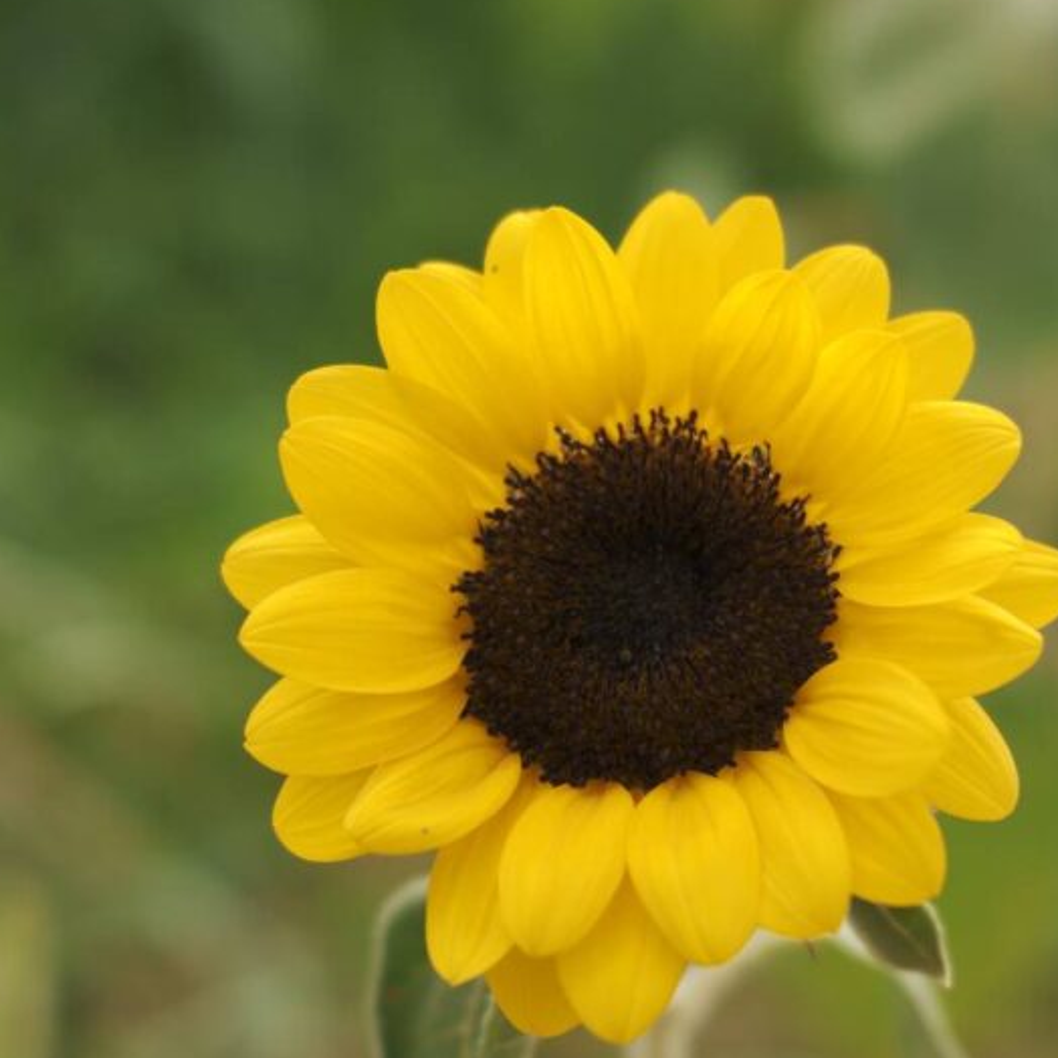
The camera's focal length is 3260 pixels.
Does the dark disc floret measure wider than 28 mm across? Write 1 for yes and 0 for no.

1

What gripper opening do I need for the sunflower @ <639, 602>?

My estimate is 103 mm.

I'm curious how wide the yellow petal @ <360, 630> is.

It measures about 16 mm.

